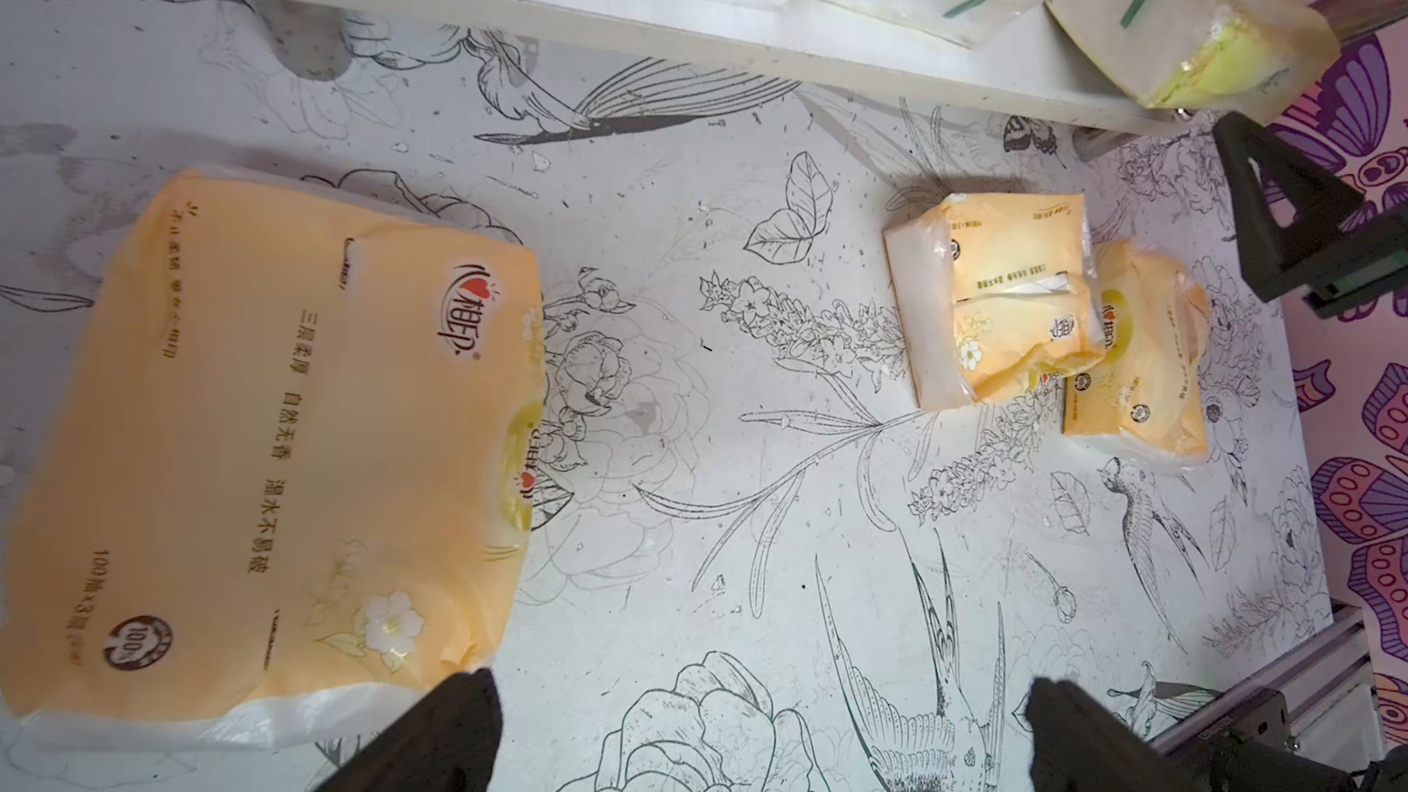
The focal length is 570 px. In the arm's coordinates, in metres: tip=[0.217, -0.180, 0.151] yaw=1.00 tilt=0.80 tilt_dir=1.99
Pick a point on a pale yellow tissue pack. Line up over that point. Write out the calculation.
Pale yellow tissue pack: pixel (272, 522)
Going straight down, the gripper lands at: (582, 590)
Offset right in the picture ≈ -0.086 m
Offset up in the picture ≈ 0.027 m
Picture right, in the arm's axes = (cos(yaw), sin(yaw)) = (cos(1.00), sin(1.00)) = (0.540, 0.841)
Picture up, in the arm's axes = (-sin(yaw), cos(yaw)) = (-0.841, 0.540)
Move = offset right × picture right + offset up × picture up = -0.086 × (0.540, 0.841) + 0.027 × (-0.841, 0.540) = (-0.069, -0.058) m
Goal = tip + move = (0.217, -0.180) + (-0.069, -0.058) = (0.148, -0.238) m
Length of the move = √((-0.069)² + (-0.058)²) = 0.090 m
Already lined up (within 0.02 m)? 0.090 ≥ 0.02, so no
